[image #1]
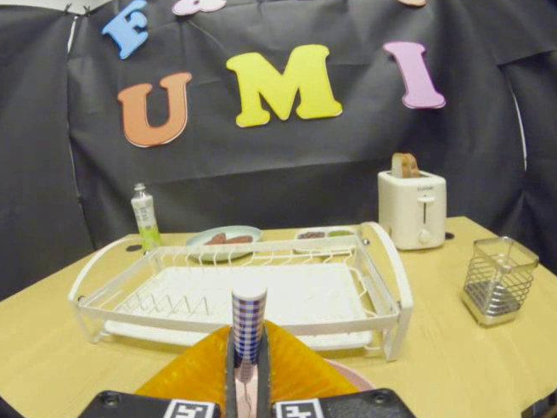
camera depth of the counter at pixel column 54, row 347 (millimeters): 242
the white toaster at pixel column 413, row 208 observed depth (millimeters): 518
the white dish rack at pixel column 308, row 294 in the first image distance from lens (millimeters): 407
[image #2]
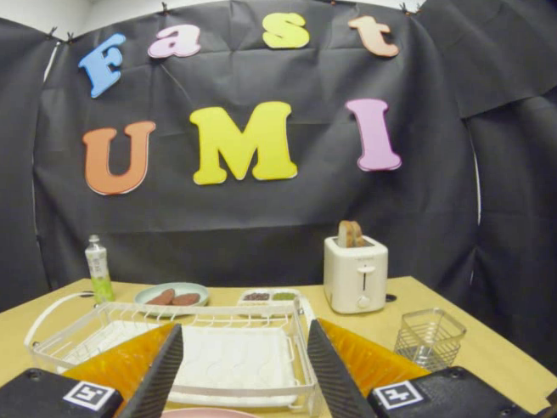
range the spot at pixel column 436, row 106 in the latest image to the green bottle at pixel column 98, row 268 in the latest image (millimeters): 1291
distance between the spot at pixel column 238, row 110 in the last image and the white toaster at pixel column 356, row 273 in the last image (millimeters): 699
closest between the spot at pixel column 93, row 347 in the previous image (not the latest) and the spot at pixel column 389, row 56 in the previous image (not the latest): spot at pixel column 93, row 347 in the previous image (not the latest)
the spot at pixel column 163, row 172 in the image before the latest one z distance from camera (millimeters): 882
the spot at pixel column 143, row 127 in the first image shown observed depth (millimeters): 851
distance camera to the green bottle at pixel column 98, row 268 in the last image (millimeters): 563
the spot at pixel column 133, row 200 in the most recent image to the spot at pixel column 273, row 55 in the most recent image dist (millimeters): 796
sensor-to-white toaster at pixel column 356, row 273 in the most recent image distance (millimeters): 549
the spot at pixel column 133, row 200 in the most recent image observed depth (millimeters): 843
